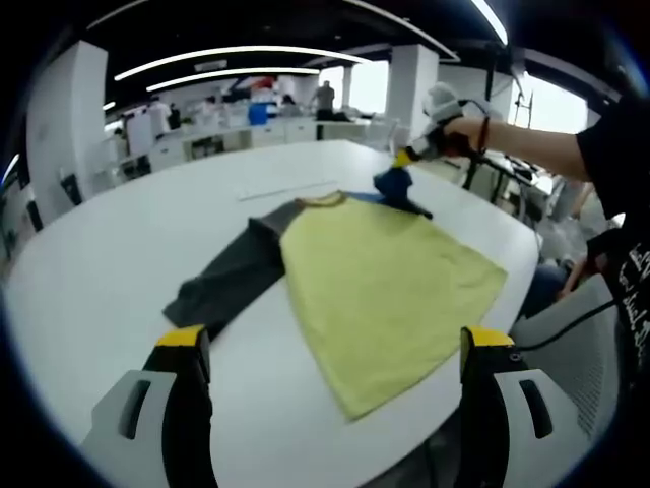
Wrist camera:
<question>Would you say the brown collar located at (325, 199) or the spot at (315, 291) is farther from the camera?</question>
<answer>The brown collar located at (325, 199)</answer>
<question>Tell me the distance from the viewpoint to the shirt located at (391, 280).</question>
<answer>30.9 cm</answer>
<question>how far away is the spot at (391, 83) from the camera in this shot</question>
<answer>378.7 cm</answer>
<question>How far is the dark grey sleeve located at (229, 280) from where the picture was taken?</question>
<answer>28.2 cm</answer>
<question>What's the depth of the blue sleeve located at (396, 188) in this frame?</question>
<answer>45.9 cm</answer>
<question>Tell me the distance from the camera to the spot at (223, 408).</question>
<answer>14.4 cm</answer>
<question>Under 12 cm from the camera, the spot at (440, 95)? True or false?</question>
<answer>False</answer>
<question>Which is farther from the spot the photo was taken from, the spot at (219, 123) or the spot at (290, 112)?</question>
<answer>The spot at (290, 112)</answer>
